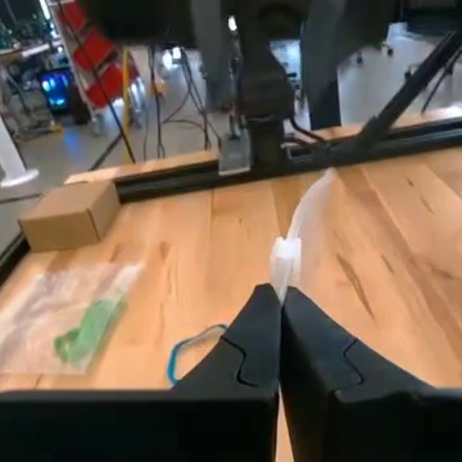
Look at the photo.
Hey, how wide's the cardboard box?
13.8 cm
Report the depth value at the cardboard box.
56.1 cm
